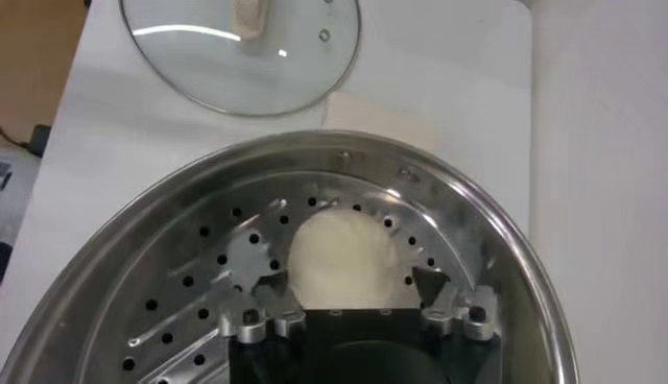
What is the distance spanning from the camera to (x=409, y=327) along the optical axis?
0.497 ft

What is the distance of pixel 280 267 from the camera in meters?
0.258

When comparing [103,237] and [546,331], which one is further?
[546,331]

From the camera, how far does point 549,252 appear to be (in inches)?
18.27

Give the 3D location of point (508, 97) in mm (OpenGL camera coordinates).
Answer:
(260, 152, -516)

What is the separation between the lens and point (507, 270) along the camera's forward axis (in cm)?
24.7

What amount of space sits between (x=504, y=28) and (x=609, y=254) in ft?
1.194

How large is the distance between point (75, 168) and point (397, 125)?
0.330m

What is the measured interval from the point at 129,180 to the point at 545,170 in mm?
538

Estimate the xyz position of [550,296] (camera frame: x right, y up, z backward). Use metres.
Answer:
(0.136, -0.062, -0.216)

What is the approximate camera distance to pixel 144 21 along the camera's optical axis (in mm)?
393

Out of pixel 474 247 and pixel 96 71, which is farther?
pixel 96 71

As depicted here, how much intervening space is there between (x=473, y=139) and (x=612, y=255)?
21.5cm

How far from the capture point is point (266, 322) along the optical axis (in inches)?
5.89

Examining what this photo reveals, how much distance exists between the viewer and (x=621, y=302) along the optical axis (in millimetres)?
371

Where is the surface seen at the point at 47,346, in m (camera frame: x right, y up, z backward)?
(-0.128, -0.066, -0.151)

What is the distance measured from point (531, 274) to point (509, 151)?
332 millimetres

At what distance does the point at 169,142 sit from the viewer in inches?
14.95

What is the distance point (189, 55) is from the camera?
39.8 centimetres

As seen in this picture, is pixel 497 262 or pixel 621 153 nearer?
pixel 497 262

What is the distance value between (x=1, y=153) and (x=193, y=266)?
2.835 ft

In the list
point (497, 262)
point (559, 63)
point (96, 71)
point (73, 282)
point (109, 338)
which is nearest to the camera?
point (73, 282)

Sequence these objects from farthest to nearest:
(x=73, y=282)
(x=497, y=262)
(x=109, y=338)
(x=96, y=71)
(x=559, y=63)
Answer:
(x=559, y=63) → (x=96, y=71) → (x=497, y=262) → (x=109, y=338) → (x=73, y=282)
